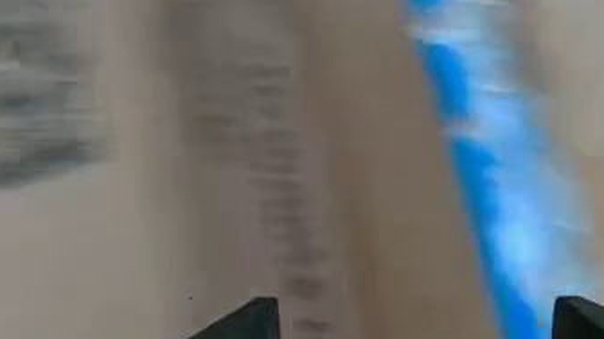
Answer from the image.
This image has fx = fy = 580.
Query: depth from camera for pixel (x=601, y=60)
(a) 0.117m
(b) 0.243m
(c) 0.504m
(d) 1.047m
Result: b
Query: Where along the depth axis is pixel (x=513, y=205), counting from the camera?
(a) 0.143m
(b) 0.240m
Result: b
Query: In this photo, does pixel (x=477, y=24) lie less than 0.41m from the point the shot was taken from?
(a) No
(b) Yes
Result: b
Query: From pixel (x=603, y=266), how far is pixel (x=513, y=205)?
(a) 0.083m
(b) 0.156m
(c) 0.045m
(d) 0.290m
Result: c
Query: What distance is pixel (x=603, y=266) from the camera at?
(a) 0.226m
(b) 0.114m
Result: a
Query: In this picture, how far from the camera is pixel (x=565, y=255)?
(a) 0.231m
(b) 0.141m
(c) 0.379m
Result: a
